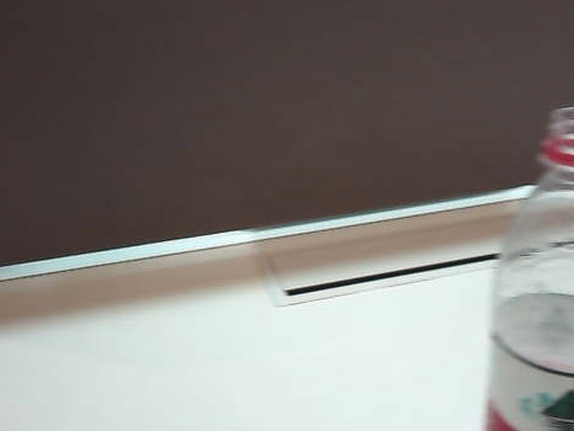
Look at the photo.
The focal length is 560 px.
Pixel (556, 345) is less than 100 mm from camera, true? Answer: nope
How do pixel (281, 120) and pixel (274, 339) compare, which is closer to the camera? Answer: pixel (274, 339)
At what distance from the camera does pixel (516, 136) appear? A rough figure will do. Answer: 684 mm
Give me the difference in range between pixel (474, 64) and pixel (14, 35), the first being farther. A rough figure will do. Answer: 117 mm
From the camera, how far is pixel (312, 193)? A rough figure will do. Answer: 655 mm
